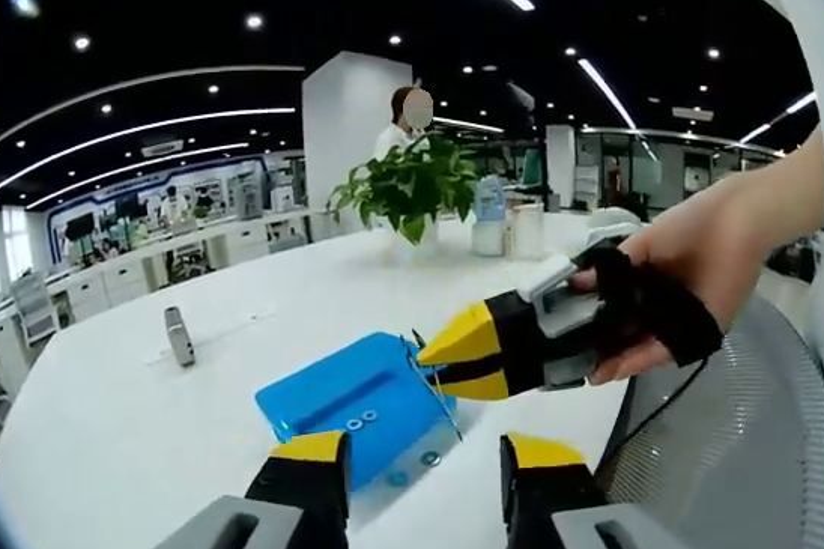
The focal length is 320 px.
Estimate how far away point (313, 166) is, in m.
3.164
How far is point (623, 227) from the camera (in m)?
0.180
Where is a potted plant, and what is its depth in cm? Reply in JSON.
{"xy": [420, 182], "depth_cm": 71.8}
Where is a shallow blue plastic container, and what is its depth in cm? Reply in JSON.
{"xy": [370, 375], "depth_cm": 34.8}
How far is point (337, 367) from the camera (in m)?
0.314
